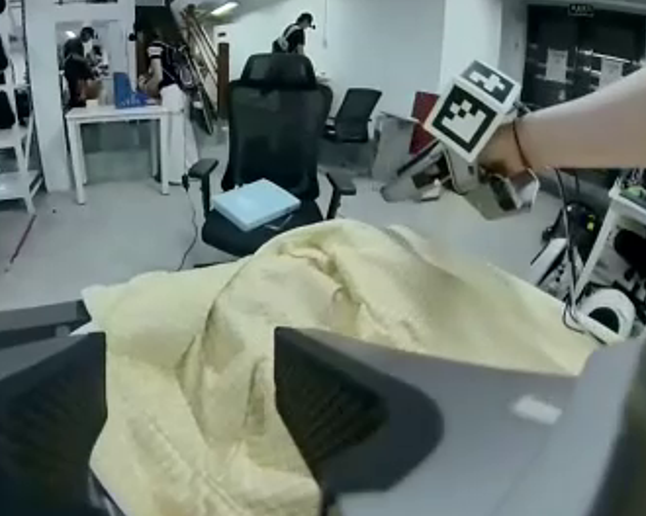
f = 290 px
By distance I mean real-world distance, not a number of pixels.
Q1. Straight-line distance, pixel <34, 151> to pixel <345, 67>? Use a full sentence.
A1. A string stretched from pixel <34, 151> to pixel <345, 67> would measure 3.96 m.

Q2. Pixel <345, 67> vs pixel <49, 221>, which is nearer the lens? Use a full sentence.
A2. Comparing pixel <345, 67> with pixel <49, 221>, the nearer to the camera is pixel <49, 221>.

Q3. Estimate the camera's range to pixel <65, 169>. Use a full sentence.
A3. The depth of pixel <65, 169> is 1.84 m.

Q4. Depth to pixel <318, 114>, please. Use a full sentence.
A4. The distance from the camera to pixel <318, 114> comes out to 1.31 m.

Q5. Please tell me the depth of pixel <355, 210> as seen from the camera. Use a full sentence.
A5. Along the camera's viewing axis, pixel <355, 210> is 2.63 m out.

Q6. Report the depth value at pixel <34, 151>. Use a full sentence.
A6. From the lens, pixel <34, 151> is about 1.62 m away.

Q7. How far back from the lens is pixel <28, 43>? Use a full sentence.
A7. The estimated depth of pixel <28, 43> from the camera is 1.08 m.

